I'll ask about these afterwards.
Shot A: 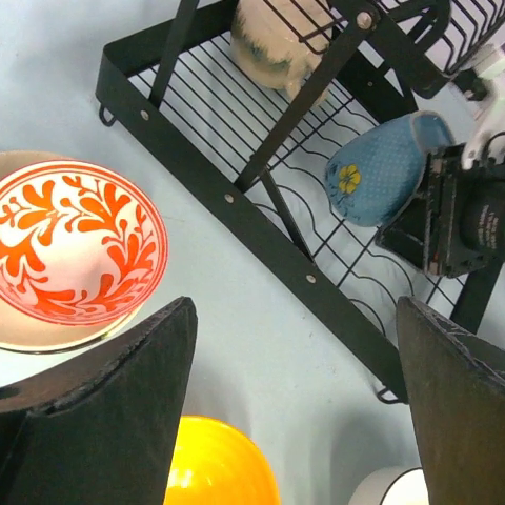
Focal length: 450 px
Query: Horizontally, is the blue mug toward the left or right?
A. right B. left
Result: A
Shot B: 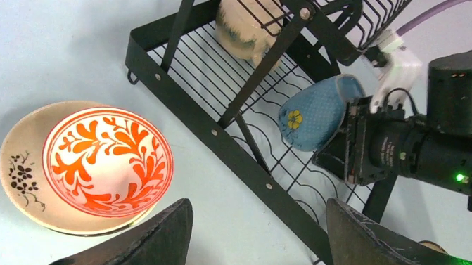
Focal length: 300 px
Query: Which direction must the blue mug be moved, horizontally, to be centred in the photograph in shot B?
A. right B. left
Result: B
